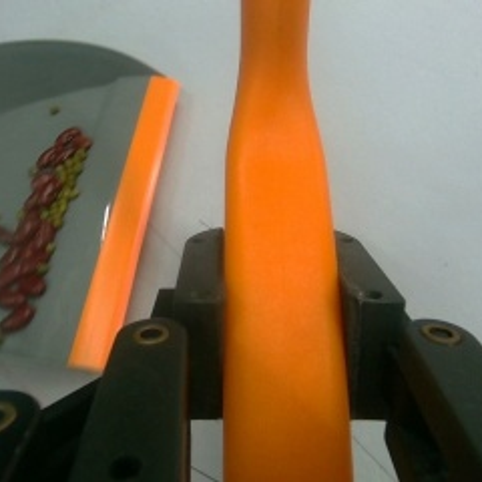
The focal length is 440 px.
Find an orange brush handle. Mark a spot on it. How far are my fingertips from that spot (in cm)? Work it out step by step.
Where the fingertips would meet: pixel (264, 266), depth ≈ 11.2 cm
Orange brush handle: pixel (286, 416), depth ≈ 7.3 cm
Ahead = object depth − fingertip depth = 7.3 − 11.2 = -3.9 cm
Right of the fingertips ≈ 0.1 cm
Down from the fingertips ≈ 2.3 cm
Total distance = √(ahead² + right² + down²) = √((-3.9)² + 0.1² + 2.3²) = 4.5 cm
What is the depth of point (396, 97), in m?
0.258
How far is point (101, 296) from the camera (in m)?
0.187
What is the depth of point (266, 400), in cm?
7.5
